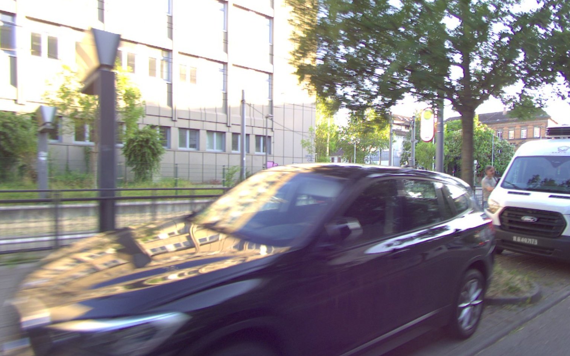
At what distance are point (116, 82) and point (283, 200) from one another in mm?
4572

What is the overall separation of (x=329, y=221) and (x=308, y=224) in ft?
1.08

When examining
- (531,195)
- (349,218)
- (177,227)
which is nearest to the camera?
(177,227)

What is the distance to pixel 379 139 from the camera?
218 ft

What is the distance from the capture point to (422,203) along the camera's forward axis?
3669 mm

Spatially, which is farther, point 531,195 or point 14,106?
point 14,106

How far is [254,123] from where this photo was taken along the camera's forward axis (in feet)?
102

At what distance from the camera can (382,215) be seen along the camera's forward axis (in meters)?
3.10

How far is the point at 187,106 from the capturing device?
91.4 ft

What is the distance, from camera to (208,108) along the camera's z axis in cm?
2886

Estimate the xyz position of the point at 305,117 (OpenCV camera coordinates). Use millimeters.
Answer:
(1939, -5435, 34696)

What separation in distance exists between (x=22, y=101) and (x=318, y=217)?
2402 cm

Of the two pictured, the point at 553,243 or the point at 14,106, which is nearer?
the point at 553,243

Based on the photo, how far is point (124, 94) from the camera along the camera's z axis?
17.5m

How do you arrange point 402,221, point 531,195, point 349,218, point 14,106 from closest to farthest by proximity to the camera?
point 349,218, point 402,221, point 531,195, point 14,106

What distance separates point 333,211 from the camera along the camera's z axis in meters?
3.71

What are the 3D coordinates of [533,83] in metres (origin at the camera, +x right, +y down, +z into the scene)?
(3.96, -1.44, 5.82)

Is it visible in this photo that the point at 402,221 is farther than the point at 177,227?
Yes

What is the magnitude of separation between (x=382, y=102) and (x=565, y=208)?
3.42 metres

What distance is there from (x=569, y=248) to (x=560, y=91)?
243cm

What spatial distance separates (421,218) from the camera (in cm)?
352

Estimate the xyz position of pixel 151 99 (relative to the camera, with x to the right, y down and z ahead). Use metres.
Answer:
(-9.20, -5.22, 26.31)

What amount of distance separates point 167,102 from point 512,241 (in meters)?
24.8
